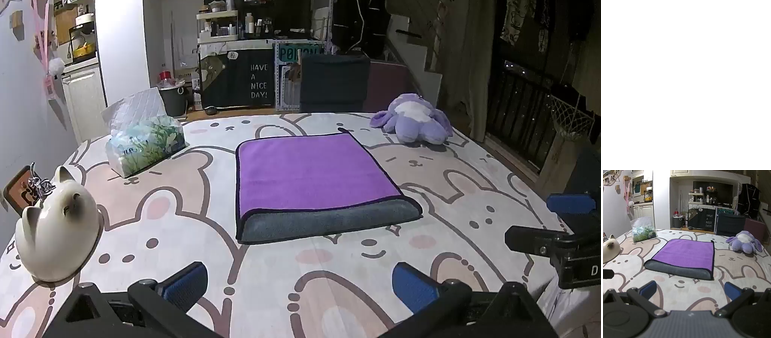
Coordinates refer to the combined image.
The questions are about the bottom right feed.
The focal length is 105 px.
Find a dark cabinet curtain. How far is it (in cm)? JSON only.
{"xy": [709, 221], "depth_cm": 219.4}
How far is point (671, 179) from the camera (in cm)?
182.8
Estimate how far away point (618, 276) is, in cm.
37.9
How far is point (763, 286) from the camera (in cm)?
35.7
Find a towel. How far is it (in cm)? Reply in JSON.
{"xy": [685, 256], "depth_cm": 52.4}
